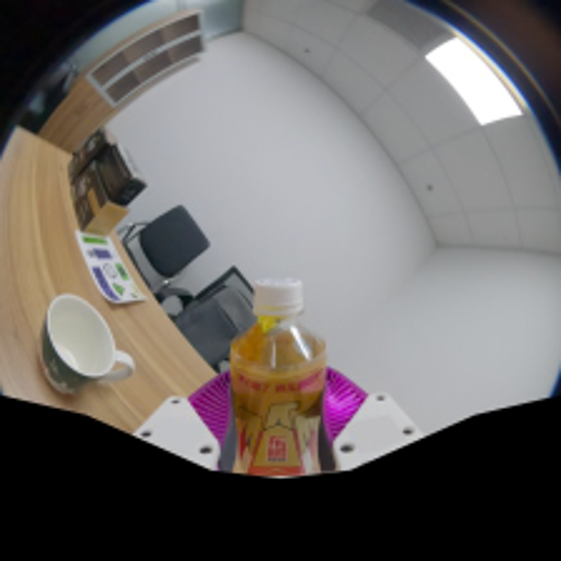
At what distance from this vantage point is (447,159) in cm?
110.9

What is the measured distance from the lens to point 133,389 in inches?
9.78

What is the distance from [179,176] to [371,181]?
5.325ft

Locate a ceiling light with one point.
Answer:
[472, 81]

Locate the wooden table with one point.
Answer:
(38, 239)

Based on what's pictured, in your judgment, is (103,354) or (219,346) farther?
(219,346)

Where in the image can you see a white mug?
(78, 344)

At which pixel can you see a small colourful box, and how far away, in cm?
(108, 264), 37.7 cm

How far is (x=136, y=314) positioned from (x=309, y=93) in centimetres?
221.3

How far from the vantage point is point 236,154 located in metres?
1.48

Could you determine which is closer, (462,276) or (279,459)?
(279,459)

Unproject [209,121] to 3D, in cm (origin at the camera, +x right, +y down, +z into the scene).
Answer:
(-61.0, -132.2, 139.5)

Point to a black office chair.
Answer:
(176, 244)

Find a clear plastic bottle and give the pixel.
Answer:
[276, 376]

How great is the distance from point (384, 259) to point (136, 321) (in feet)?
6.17

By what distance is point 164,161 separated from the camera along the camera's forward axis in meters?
1.39

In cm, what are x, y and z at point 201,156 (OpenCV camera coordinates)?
(-63.0, -96.3, 143.7)

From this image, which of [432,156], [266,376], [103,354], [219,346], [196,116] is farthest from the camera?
[196,116]

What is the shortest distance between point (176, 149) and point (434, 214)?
241.0 centimetres

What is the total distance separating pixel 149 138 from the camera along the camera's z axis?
131.9 centimetres

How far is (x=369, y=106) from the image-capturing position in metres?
1.36

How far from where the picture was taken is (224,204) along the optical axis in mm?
1522

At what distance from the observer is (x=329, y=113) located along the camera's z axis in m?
1.55
